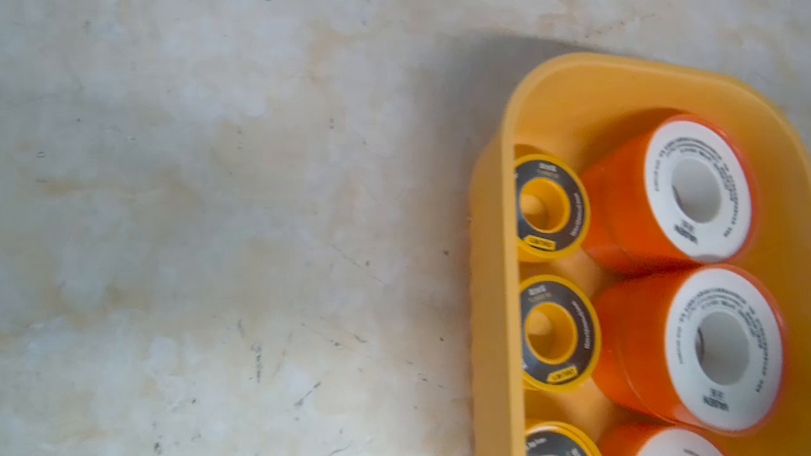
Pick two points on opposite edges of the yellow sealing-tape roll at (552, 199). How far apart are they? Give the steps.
Real span ≈ 5.4 cm
Opposite edges: (550, 155), (553, 259)
Span in the image = √((553 - 550)² + (259 - 155)²) = 104 px
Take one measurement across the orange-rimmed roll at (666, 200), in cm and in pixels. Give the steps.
Real span ≈ 6.4 cm
Opposite edges: (654, 128), (677, 267)
Span in the image = √((677 - 654)² + (267 - 128)²) = 141 px
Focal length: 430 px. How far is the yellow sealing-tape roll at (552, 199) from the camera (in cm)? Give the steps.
Depth = focal length × real span / span in the image = 430 × 5.4 / 104 = 22.3 cm
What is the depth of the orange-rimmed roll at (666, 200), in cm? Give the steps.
Depth = focal length × real span / span in the image = 430 × 6.4 / 141 = 19.5 cm
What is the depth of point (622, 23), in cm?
29.7
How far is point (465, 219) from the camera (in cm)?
24.7
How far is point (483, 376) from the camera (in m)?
0.202
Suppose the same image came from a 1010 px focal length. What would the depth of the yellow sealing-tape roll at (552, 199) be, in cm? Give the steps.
Depth = focal length × real span / span in the image = 1010 × 5.4 / 104 = 52.4 cm
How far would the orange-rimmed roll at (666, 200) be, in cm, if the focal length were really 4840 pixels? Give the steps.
Depth = focal length × real span / span in the image = 4840 × 6.4 / 141 = 219.7 cm
